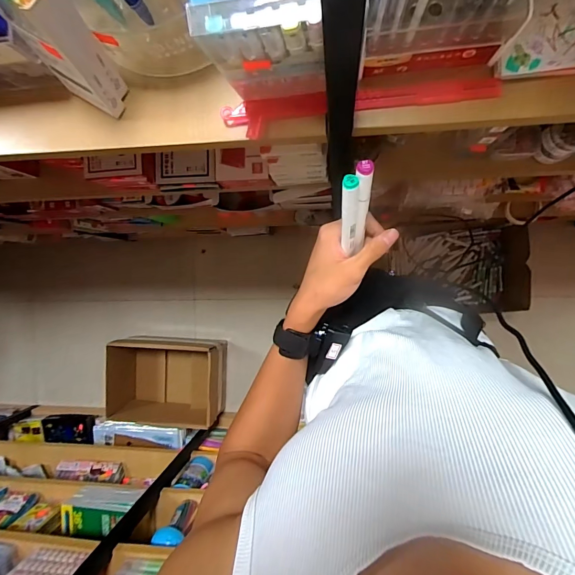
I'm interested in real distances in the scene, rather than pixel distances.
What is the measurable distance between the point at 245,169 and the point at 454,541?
562 mm

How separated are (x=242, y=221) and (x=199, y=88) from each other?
831 millimetres

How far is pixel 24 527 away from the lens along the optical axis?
35.44 inches

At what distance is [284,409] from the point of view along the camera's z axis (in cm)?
46.1

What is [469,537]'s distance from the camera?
18.4 centimetres

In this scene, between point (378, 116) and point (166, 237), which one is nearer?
point (378, 116)

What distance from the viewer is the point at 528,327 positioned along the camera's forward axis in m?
1.579

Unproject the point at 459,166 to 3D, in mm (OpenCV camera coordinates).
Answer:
(302, -212, 652)

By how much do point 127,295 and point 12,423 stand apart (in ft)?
2.058

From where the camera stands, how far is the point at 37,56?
0.390m

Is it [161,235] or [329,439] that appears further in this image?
[161,235]

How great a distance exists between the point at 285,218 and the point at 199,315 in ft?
1.957

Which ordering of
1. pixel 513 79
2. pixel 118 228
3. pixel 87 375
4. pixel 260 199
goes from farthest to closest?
pixel 87 375 → pixel 118 228 → pixel 260 199 → pixel 513 79

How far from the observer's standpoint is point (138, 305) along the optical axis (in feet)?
5.409

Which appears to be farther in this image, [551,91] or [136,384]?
[136,384]

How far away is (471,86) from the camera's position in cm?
39.4

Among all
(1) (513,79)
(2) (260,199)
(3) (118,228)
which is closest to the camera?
(1) (513,79)

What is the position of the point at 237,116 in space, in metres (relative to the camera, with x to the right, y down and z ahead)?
(-0.057, -0.195, 0.423)

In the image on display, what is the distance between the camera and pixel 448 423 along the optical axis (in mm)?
301

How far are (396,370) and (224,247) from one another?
3.917 ft

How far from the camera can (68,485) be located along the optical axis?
1.067 meters

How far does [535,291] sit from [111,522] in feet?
5.525

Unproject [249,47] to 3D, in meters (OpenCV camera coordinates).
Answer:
(-0.031, -0.193, 0.297)
